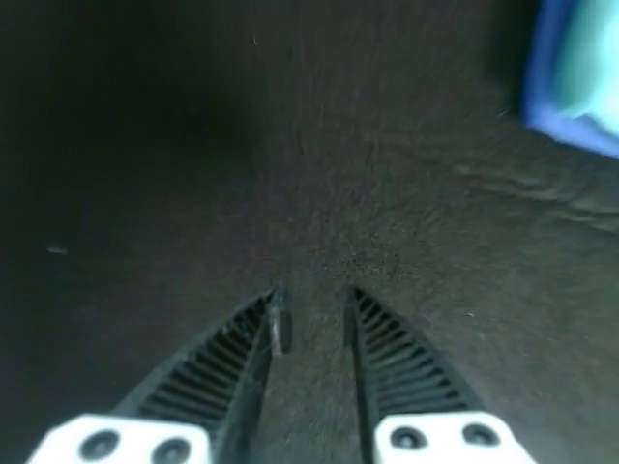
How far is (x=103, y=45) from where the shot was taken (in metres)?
0.219

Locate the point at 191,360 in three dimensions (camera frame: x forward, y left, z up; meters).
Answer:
(0.097, 0.029, -0.028)

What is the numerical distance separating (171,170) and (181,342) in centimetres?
8.6

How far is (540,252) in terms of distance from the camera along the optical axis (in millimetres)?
226

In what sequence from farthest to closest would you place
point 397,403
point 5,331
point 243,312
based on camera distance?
point 5,331, point 243,312, point 397,403

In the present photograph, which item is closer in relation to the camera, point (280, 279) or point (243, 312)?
point (243, 312)

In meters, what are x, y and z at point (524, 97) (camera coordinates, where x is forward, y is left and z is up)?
(0.221, -0.103, 0.068)

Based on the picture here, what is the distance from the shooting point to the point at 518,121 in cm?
22.5

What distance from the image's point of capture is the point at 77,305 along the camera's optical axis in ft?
0.703

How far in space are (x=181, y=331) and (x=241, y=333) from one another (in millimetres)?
120

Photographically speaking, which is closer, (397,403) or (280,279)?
(397,403)

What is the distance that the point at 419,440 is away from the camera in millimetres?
76

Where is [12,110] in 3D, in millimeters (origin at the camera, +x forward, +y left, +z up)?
(217, 154, 61)

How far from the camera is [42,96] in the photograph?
8.57 inches

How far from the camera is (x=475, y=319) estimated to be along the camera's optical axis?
22.4cm

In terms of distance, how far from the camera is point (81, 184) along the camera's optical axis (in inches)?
8.50

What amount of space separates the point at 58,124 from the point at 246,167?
0.095 m

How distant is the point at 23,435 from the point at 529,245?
270 mm

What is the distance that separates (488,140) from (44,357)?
246 millimetres

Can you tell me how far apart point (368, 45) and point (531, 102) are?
0.277ft

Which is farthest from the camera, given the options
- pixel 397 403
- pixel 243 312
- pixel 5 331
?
pixel 5 331

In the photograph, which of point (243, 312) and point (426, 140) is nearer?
point (243, 312)

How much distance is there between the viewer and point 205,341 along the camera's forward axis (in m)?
0.104
